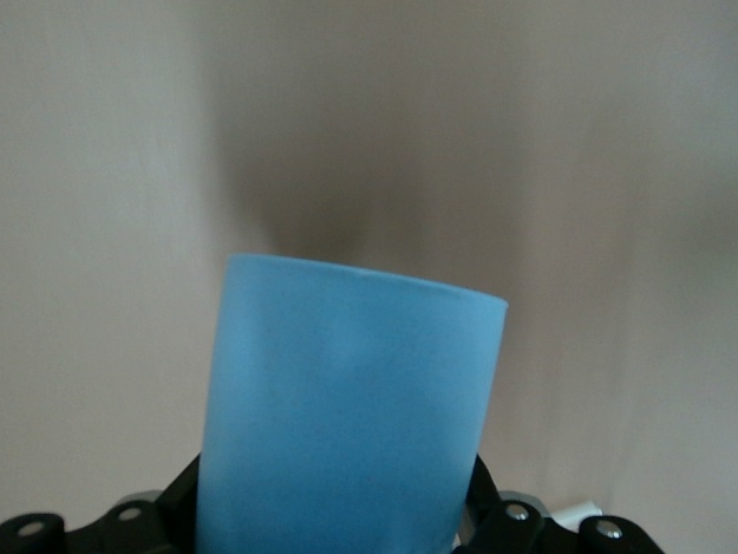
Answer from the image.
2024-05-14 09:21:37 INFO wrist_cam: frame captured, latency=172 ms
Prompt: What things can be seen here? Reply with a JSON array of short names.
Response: ["blue cup", "black gripper jaws with screws", "small white object", "pale grey background surface"]

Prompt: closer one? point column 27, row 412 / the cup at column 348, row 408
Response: the cup at column 348, row 408

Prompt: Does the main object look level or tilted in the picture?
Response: It looks tilted, with its top edge sloping down to the right.

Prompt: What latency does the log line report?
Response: The log line reports a latency of 172 ms.

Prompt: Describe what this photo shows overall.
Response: A plain matte blue cup sits between the black jaws of a gripper at the bottom of the view. Behind it is a pale, blurry greyish surface with soft dark shadows. A small white piece of something pokes out at the lower right.

